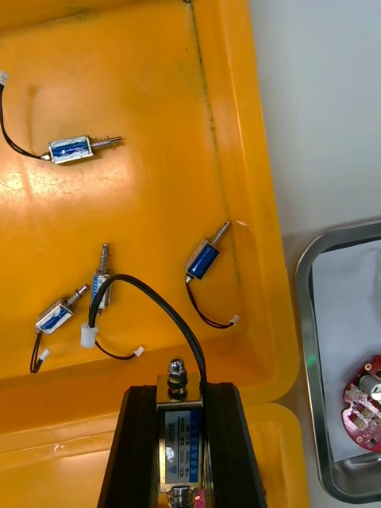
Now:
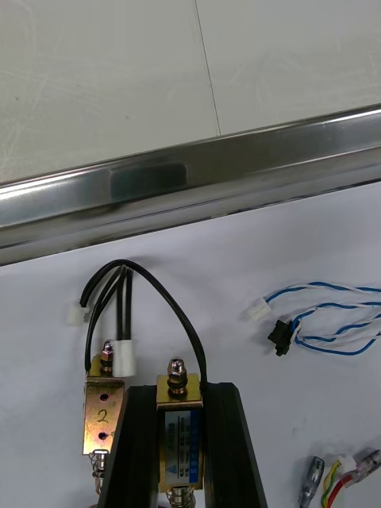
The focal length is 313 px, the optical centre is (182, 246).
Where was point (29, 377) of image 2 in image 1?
[362, 291]
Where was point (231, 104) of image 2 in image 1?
out of view
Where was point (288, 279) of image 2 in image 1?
out of view
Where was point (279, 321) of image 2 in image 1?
out of view
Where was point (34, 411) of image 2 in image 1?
[360, 307]
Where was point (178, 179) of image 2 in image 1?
out of view
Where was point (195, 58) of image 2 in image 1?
out of view
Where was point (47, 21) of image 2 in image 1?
out of view
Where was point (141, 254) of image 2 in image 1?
out of view
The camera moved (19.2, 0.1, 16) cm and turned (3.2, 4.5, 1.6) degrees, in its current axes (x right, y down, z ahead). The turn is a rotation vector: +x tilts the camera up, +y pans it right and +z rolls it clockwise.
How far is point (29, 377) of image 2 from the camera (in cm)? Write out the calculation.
In image 1: (362, 291)
Lens distortion: small
Corrected for the turn = (362, 291) rotated by (-3.2, -4.5, -1.6) degrees = (333, 302)
Disparity in x = 333 − 29 = 304 px
Pixels from centre = 333 − 182 = 151 px
Depth = (focal length × move right − pixels from centre × move ahead) / disparity = (313 × 19.2 − 151 × 16) / 304 = (6009.6 − 2416) / 304 = 3593.6 / 304 = 11.8 cm
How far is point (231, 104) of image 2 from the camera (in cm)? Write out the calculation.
In image 1: out of view, so can't triangulate
Depth by eye ≈ 11.4 cm
